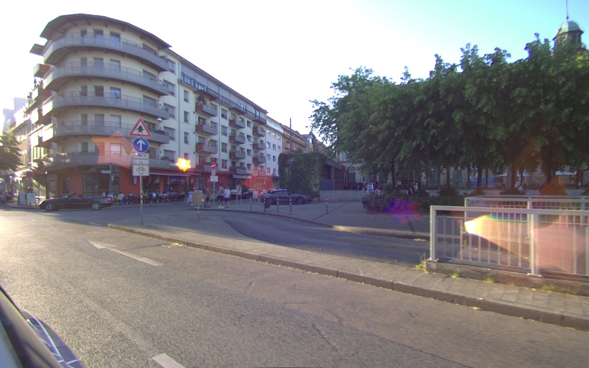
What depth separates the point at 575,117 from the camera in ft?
39.4

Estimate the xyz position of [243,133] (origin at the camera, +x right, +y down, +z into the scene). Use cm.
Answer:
(-898, -921, 5885)

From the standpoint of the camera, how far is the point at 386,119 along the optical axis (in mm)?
15127

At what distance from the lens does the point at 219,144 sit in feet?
165

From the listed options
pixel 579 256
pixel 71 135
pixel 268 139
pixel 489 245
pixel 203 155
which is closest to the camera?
pixel 579 256

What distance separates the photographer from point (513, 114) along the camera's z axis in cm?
1317

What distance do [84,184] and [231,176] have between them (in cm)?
2516

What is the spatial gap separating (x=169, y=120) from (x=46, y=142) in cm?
1301

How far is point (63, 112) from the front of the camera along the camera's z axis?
3191 centimetres

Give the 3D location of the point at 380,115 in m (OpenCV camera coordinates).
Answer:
(4.36, -3.17, 14.81)

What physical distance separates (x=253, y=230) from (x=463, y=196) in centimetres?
998

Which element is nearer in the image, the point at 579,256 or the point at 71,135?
the point at 579,256

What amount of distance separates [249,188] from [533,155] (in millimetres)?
51698

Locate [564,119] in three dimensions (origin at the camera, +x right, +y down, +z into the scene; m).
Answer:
(10.84, -2.42, 12.07)

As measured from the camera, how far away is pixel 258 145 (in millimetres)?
62729

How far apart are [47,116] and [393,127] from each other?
37273 millimetres

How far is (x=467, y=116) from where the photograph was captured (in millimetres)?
13300

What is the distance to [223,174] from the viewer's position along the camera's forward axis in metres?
50.1

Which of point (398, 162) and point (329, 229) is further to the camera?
point (398, 162)

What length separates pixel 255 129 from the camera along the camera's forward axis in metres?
62.8

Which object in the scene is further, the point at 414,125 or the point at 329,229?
the point at 414,125

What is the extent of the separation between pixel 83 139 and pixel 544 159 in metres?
36.7

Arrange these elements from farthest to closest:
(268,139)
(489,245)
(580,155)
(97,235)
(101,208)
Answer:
(268,139)
(101,208)
(580,155)
(97,235)
(489,245)
